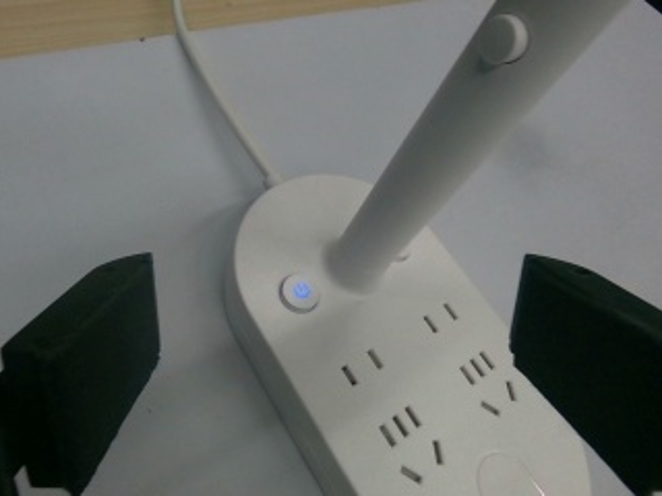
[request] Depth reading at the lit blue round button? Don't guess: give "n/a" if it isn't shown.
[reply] About 174 millimeters.
